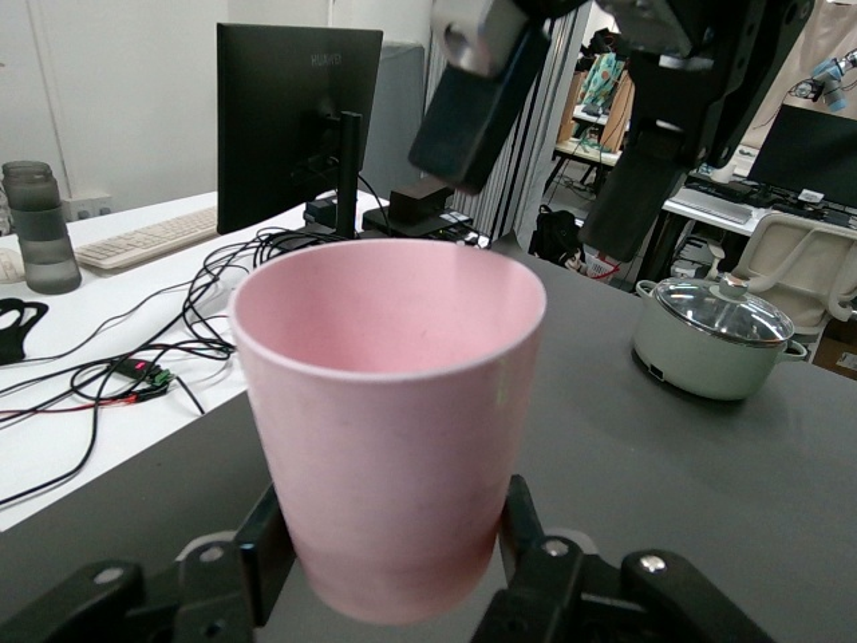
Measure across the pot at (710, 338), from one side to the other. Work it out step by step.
True size ≈ 21.5 cm
Edges: (716, 282), (723, 400)
Apparent size = √((723 − 716)² + (400 − 282)²) = 118 px
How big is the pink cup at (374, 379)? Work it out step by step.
True size ≈ 10.1 cm
Edges: (334, 607), (399, 240)
Apparent size = √((399 − 334)² + (607 − 240)²) = 373 px
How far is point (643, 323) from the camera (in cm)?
98.4
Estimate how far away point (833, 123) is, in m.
2.08
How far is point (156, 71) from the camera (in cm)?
214.7
